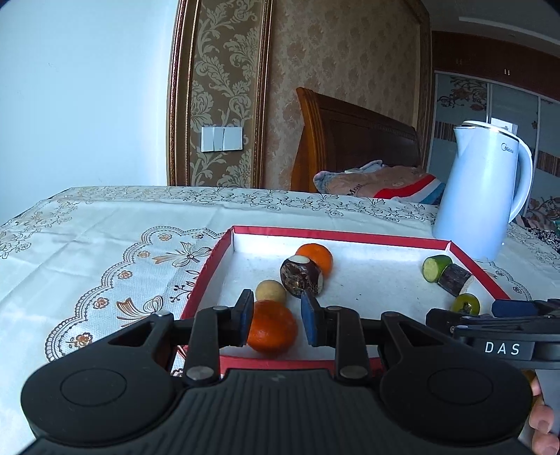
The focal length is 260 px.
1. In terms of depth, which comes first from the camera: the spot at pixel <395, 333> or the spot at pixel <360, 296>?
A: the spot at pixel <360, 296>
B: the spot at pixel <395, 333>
B: the spot at pixel <395, 333>
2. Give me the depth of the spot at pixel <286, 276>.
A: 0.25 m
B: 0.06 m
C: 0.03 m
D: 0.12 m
A: 0.25 m
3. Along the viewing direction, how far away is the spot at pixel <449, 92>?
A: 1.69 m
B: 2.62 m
B: 2.62 m
